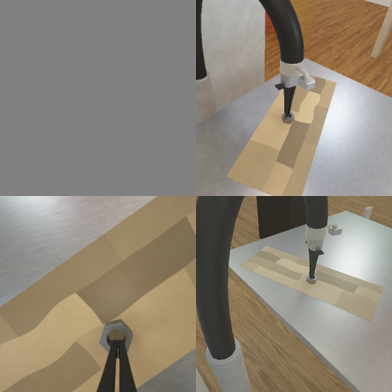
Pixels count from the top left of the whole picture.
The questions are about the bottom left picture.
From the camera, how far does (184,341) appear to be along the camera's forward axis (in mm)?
179

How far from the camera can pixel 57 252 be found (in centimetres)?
20.3

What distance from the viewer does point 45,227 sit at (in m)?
0.204

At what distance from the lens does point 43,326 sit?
210 mm

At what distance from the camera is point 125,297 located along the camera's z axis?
0.623 feet

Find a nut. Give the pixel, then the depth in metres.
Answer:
(114, 326), 0.173 metres

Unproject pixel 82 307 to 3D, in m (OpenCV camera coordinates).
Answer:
(-0.020, 0.018, 0.200)

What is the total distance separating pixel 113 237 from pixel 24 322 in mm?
173

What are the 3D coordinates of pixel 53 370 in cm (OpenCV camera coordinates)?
(-6.0, 10.8, 21.0)

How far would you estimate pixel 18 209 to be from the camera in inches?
8.24

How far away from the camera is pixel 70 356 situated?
0.674ft

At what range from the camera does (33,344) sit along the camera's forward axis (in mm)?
213

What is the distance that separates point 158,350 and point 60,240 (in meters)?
0.209

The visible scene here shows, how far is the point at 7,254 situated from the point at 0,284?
43mm
